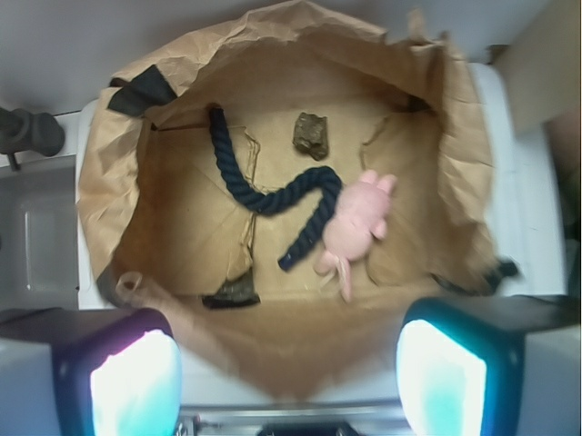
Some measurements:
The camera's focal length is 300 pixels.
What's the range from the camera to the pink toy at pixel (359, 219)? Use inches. 8.9 inches
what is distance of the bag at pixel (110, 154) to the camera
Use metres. 0.172 metres
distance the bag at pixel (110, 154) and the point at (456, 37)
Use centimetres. 28.1 centimetres
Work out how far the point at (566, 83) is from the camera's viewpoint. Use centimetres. 18.4 centimetres
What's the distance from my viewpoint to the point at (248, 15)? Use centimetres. 18.3 centimetres
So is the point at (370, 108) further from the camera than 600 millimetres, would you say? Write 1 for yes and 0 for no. 0
